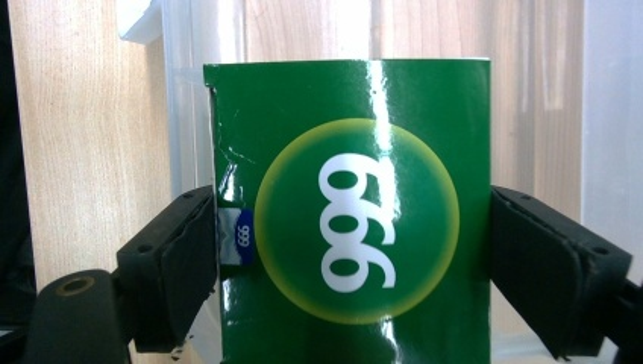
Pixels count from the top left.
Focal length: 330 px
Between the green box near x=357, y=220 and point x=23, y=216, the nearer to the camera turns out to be the green box near x=357, y=220.
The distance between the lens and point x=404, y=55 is 20 centimeters.
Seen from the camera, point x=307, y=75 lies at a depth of 8 centimeters.
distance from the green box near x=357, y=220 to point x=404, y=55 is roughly 15 centimeters
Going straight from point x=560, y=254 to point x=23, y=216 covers 37 centimeters.
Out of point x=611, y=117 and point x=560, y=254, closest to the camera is point x=560, y=254.
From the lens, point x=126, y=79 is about 19 centimeters away.
